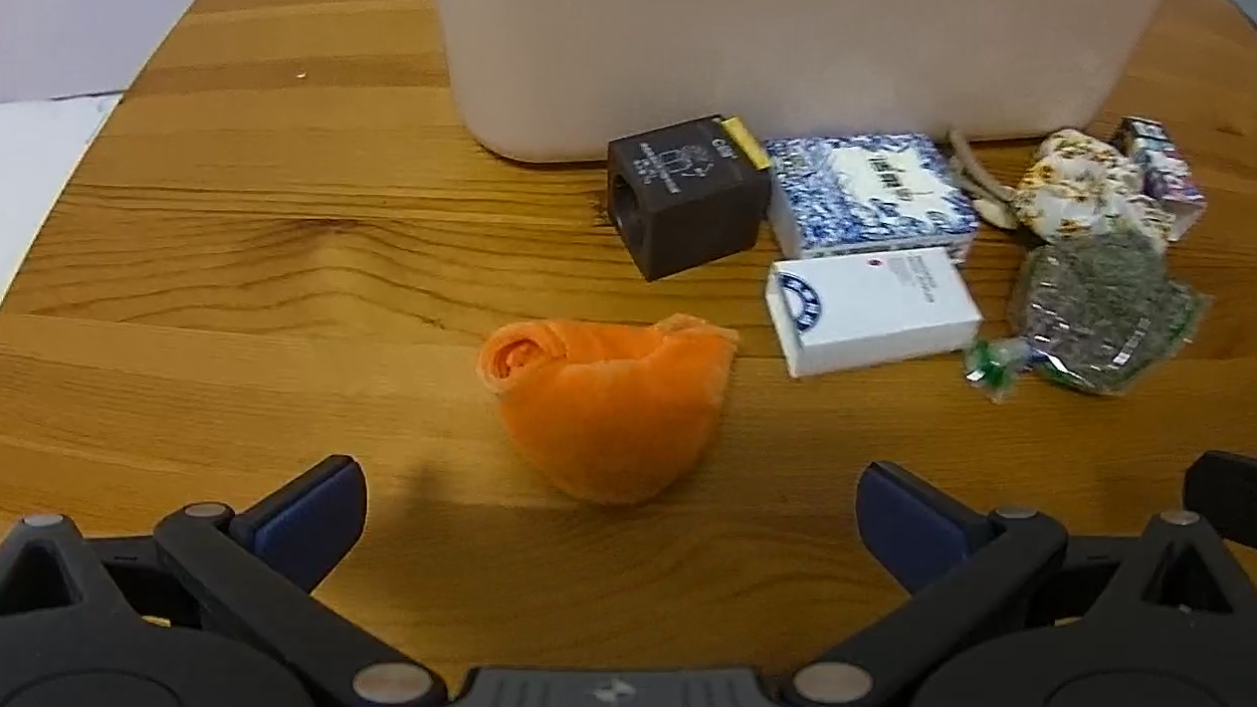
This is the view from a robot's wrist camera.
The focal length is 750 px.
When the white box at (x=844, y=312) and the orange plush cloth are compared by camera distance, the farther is the white box.
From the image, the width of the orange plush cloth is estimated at 5.4 centimeters.
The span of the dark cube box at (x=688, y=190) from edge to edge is 5.3 centimeters.
